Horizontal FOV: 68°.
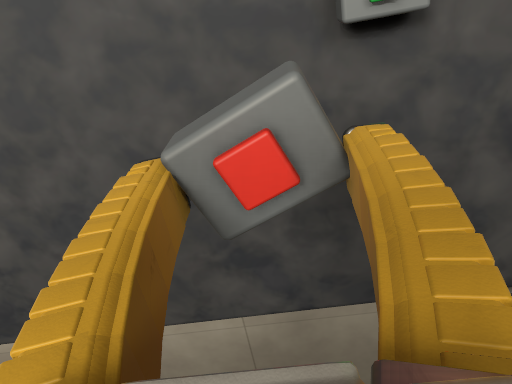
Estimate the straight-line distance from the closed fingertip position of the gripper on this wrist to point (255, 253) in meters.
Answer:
0.273

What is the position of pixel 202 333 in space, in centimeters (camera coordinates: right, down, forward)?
(-22.7, 60.1, 161.9)

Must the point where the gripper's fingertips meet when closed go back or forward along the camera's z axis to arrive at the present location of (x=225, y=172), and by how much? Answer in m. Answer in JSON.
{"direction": "back", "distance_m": 0.021}

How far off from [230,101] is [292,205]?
50mm

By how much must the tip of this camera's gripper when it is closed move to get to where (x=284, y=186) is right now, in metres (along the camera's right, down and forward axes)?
(0.008, 0.006, -0.019)

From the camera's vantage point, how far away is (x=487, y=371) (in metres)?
0.056

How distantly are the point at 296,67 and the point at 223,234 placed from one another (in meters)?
0.076

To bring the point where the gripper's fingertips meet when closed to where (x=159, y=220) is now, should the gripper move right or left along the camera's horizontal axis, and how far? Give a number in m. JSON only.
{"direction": "left", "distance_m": 0.036}

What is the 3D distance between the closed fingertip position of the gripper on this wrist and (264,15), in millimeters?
203

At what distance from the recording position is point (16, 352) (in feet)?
0.252

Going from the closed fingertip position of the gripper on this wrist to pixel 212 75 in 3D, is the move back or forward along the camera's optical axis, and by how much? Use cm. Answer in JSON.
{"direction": "forward", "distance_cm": 17.2}

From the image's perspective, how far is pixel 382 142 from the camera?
5.36 inches

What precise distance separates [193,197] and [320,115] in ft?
0.202

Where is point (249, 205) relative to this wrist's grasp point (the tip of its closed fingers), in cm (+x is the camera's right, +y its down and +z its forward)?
(-0.6, 1.3, -1.4)

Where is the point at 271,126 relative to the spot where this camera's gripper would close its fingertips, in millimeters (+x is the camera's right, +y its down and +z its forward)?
(3, -17, -23)

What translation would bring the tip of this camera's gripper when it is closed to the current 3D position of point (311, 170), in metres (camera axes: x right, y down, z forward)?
(0.019, -0.001, -0.016)

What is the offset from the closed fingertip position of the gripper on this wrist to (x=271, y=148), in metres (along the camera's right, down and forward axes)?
(0.003, -0.008, -0.026)

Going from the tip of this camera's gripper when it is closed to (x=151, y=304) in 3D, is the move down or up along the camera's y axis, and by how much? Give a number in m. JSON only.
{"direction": "down", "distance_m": 0.039}

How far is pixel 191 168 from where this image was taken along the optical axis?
6.05 inches

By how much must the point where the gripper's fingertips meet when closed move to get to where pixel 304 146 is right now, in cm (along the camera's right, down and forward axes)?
(1.6, -1.0, -2.0)
